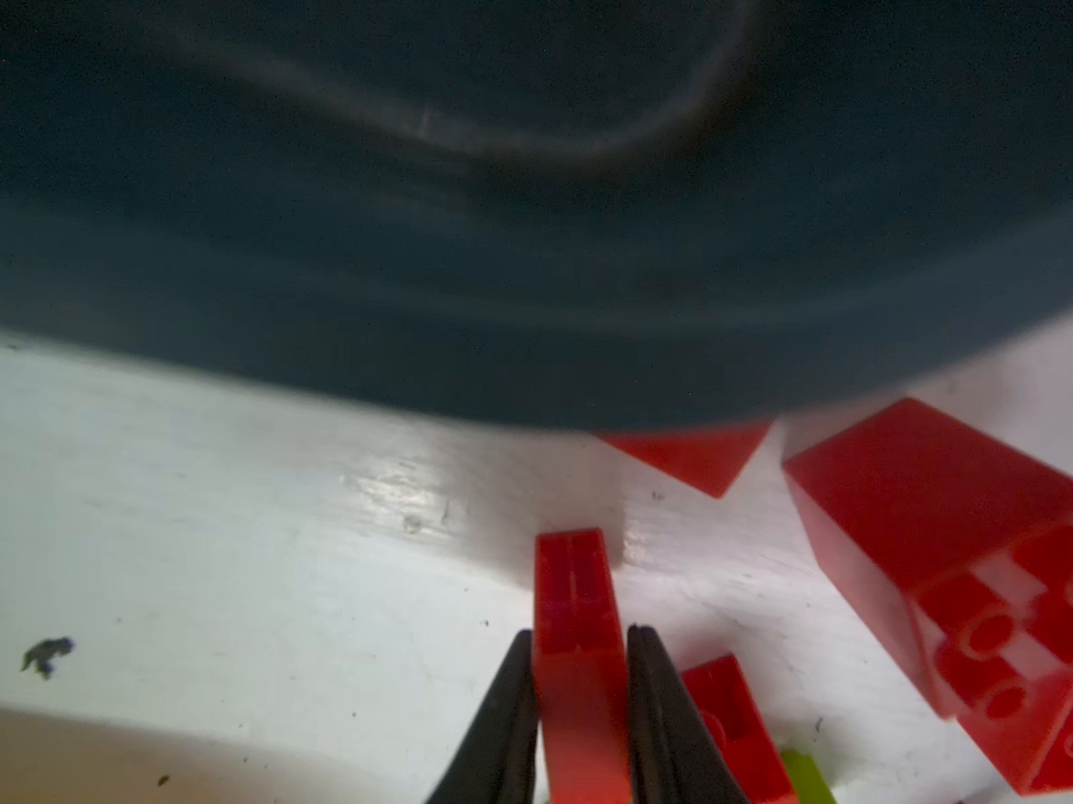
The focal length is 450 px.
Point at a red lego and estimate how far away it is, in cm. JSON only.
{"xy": [579, 657], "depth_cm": 7.4}
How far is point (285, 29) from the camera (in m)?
0.07
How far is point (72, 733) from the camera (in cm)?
10.8
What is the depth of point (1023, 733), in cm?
11.4
